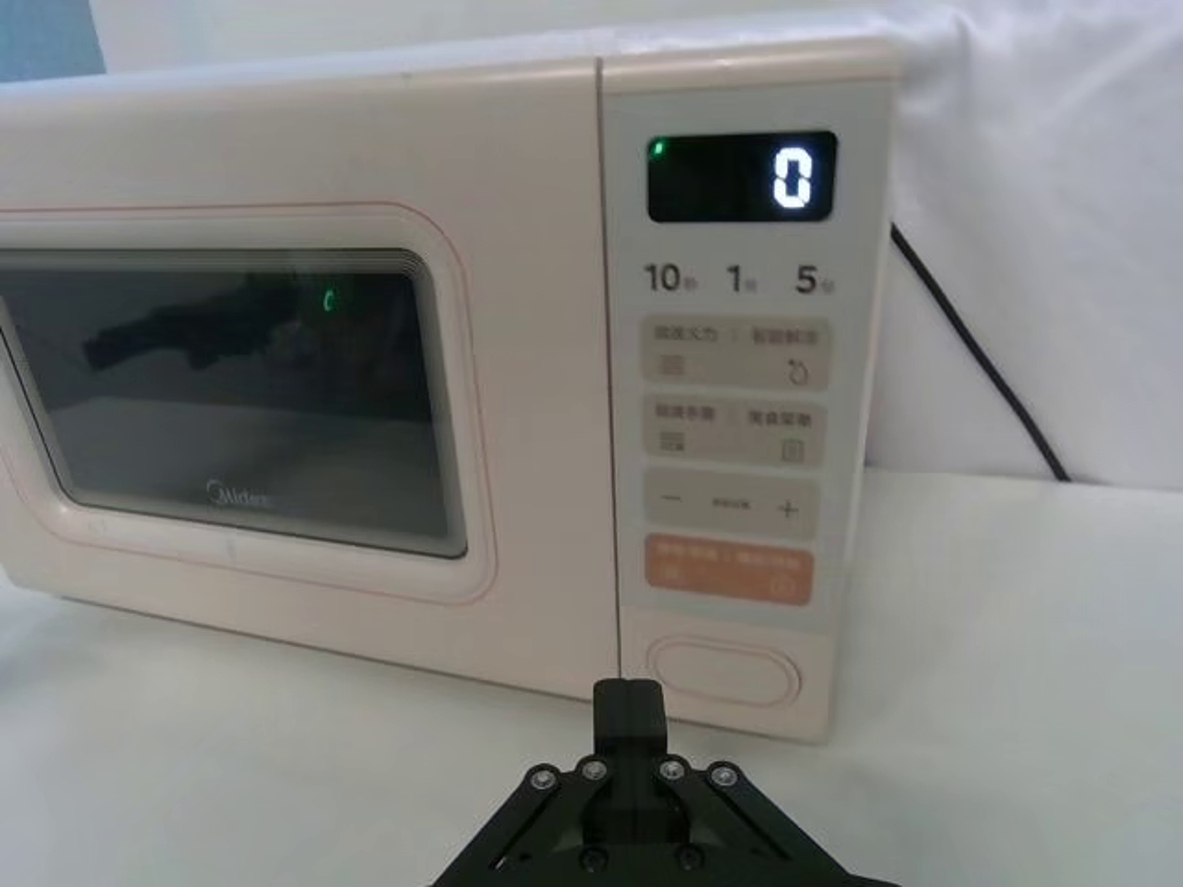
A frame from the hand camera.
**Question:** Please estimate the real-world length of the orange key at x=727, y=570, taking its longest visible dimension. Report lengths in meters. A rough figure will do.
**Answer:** I make the orange key at x=727, y=570 about 0.06 m.

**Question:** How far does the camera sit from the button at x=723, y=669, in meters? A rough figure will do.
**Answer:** Approximately 0.28 m.

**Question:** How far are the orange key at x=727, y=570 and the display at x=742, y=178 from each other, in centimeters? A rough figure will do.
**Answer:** My estimate is 13 cm.

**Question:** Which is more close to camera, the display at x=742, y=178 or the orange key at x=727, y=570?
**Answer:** The display is closer to the camera.

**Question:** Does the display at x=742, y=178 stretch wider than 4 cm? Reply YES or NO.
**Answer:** NO

